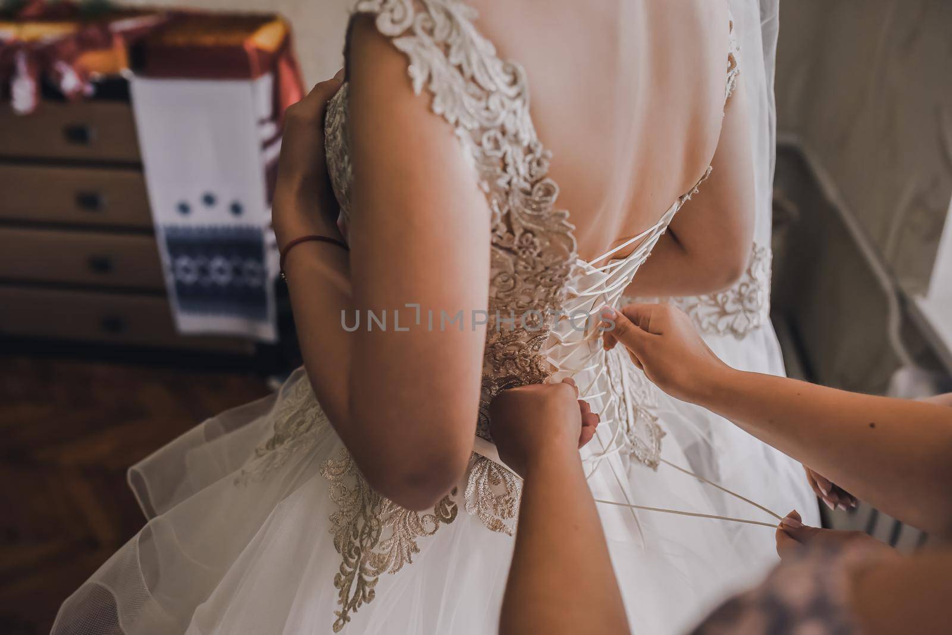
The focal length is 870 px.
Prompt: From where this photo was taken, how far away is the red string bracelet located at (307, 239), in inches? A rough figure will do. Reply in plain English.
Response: The distance from the camera to the red string bracelet located at (307, 239) is 31 in.

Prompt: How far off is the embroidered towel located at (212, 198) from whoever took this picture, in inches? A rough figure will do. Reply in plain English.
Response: Measured from the camera, the embroidered towel located at (212, 198) is 78 in away.

